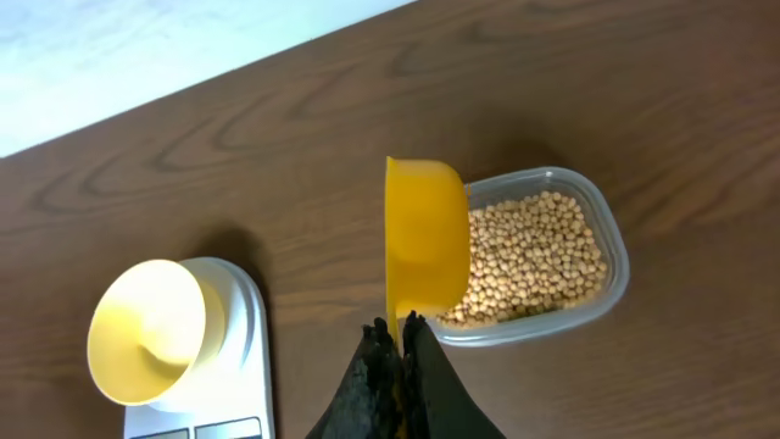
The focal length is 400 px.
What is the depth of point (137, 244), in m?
0.472
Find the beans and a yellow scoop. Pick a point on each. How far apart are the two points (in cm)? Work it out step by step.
Beans: at (535, 249), depth ≈ 30.5 cm
Yellow scoop: at (425, 238), depth ≈ 10.5 cm
Difference in the image plane ≈ 10.7 cm
Depth difference = 30.5 − 10.5 = 20.0 cm
Straight-line distance = √(difference in the image plane² + depth difference²) = √(10.7² + 20.0²) = 22.7 cm
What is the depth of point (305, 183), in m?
0.441
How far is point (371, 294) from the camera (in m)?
0.381
